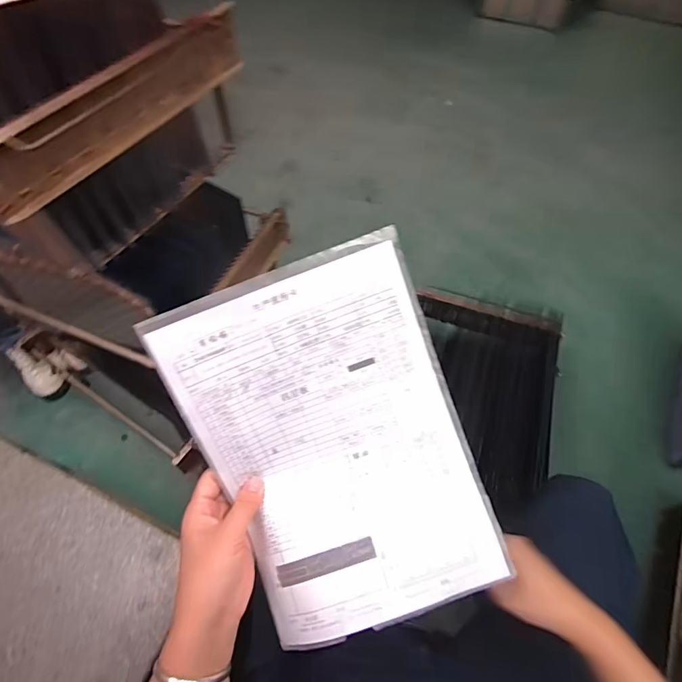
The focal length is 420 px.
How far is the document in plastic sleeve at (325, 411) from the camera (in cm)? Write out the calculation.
Edge pixels: (265, 273), (401, 622)
Actual size: about 31.7 cm
Size in the image = sqrt((401 - 265)^2 + (622 - 273)^2) = 375 px
Depth = focal length * actual size / size in the image = 420 * 31.7 / 375 = 35.5 cm
